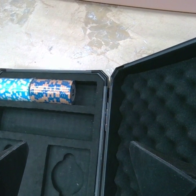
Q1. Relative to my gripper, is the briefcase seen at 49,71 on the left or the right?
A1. That's left.

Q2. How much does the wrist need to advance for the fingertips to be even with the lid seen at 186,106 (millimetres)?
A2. 46 millimetres along the approach axis.

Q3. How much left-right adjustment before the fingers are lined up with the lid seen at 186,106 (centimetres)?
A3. 11.2 centimetres right, more or less.

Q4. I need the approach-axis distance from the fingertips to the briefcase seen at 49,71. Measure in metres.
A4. Roughly 0.169 metres.

